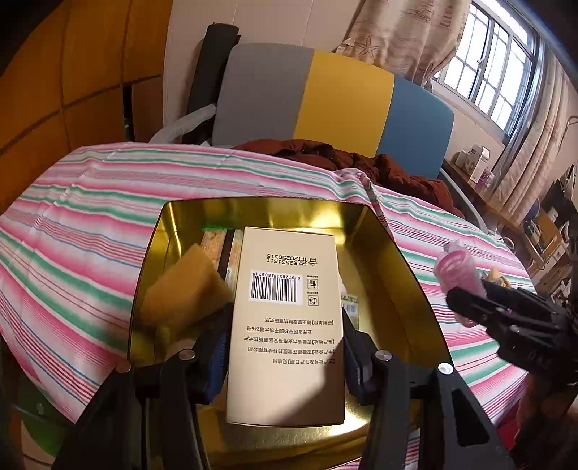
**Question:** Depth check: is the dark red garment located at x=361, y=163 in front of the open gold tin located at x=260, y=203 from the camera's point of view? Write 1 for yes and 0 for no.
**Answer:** 0

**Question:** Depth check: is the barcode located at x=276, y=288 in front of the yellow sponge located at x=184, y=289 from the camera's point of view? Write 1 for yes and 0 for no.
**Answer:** 1

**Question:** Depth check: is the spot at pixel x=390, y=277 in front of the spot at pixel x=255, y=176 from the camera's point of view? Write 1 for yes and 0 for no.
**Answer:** 1

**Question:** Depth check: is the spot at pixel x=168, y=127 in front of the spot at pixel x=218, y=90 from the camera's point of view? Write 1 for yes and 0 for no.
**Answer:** 1

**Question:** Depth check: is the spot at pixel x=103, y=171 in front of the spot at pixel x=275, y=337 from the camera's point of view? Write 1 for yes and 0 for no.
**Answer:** 0

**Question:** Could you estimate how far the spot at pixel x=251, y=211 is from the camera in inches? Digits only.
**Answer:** 10.9

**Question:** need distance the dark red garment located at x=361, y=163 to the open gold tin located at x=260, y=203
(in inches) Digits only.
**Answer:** 26.4

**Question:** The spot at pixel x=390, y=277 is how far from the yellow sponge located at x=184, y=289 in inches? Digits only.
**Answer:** 9.1

